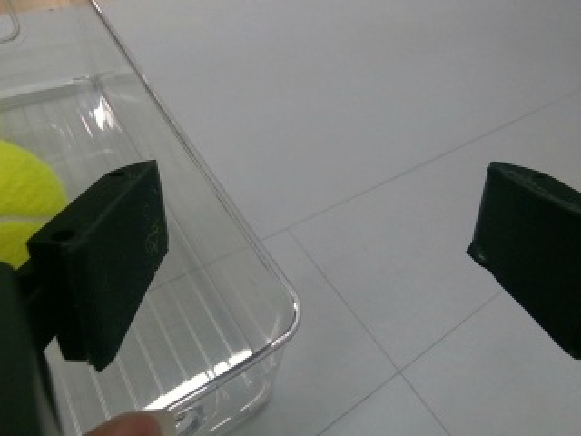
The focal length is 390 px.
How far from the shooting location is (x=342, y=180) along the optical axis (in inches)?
9.52

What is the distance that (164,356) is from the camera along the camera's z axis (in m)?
0.165

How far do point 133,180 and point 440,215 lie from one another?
193 millimetres

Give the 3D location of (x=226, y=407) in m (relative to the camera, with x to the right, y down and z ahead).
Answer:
(-0.024, 0.072, 0.149)

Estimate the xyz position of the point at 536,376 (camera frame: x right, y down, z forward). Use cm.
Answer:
(11.4, 7.4, 17.9)

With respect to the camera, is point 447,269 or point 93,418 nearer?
point 93,418

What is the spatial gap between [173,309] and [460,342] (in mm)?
135

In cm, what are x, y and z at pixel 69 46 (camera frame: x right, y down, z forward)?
(-14.8, -11.5, 26.3)

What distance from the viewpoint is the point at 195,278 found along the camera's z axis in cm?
18.8

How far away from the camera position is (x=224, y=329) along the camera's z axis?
17.4cm

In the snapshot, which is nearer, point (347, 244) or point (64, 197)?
point (64, 197)

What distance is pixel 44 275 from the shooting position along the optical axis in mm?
69

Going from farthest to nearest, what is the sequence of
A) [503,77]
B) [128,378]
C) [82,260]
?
[503,77] → [128,378] → [82,260]

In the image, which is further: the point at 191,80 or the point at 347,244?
the point at 191,80

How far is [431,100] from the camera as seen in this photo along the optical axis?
315 mm

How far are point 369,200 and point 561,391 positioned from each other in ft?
0.430

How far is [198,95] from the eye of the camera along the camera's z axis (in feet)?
0.928

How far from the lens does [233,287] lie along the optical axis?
0.610ft

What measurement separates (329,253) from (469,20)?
366mm

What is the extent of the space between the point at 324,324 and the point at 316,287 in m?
0.019

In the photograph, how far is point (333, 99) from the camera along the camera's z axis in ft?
0.979

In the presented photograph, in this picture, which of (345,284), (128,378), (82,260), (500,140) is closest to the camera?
(82,260)

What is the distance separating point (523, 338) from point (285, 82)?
0.233 m
